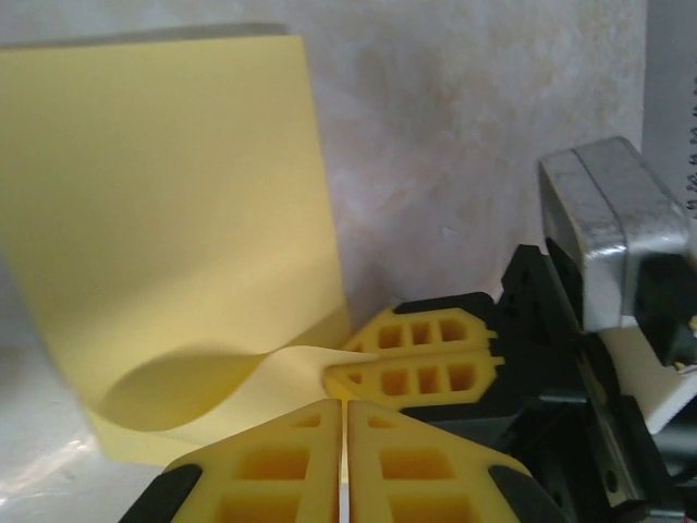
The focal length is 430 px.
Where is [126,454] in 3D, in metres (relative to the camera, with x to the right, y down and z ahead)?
(-0.062, 0.055, 0.122)

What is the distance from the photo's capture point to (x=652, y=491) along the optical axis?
0.12 metres

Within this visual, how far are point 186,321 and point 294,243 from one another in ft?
0.15

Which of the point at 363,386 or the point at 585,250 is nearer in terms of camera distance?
the point at 585,250

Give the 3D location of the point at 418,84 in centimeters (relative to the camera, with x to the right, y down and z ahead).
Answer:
(3.6, -8.4, 19.9)

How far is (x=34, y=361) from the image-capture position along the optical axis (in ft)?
0.34

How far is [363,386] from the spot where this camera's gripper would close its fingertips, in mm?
63

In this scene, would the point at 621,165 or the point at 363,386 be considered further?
the point at 363,386

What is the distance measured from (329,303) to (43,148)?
0.11m

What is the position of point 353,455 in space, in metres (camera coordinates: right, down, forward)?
(0.002, 0.030, 0.068)

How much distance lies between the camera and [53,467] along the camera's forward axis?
4.31 inches

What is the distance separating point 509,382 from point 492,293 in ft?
0.46

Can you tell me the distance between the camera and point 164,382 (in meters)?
0.13

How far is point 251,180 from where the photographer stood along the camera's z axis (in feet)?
0.47

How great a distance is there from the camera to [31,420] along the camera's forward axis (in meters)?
0.10

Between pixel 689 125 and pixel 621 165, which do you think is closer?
pixel 621 165

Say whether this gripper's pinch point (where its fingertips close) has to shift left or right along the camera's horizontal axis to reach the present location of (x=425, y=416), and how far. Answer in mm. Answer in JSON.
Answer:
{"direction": "right", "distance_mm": 26}

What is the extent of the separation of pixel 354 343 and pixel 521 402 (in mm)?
65

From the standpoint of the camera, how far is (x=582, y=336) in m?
0.15

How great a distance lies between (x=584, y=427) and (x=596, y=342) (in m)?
0.03

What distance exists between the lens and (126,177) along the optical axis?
11.5 centimetres

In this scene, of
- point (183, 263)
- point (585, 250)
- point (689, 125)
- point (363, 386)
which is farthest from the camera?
point (689, 125)

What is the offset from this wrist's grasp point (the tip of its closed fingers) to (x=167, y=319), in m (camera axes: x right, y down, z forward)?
(-0.052, -0.018, 0.033)

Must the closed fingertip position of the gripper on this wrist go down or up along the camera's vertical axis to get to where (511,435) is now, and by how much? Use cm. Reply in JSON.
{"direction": "down", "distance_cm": 2.5}

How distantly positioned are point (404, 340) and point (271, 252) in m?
0.06

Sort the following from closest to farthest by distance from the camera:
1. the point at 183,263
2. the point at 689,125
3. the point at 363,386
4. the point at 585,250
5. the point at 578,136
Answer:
the point at 585,250, the point at 183,263, the point at 363,386, the point at 578,136, the point at 689,125

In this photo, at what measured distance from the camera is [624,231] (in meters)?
0.10
